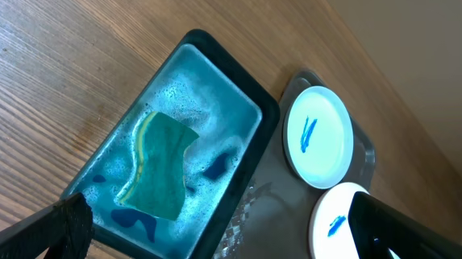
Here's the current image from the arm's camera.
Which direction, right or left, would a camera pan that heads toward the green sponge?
left
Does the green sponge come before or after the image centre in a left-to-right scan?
before
